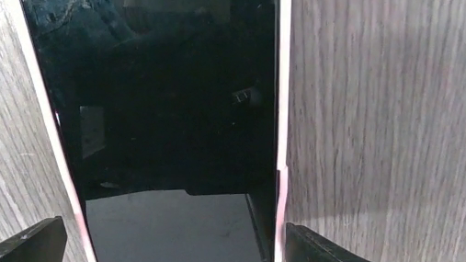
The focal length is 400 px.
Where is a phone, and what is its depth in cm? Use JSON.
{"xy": [154, 37], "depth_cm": 11.5}
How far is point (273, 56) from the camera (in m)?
0.119
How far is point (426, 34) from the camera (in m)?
0.123
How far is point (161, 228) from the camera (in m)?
0.150
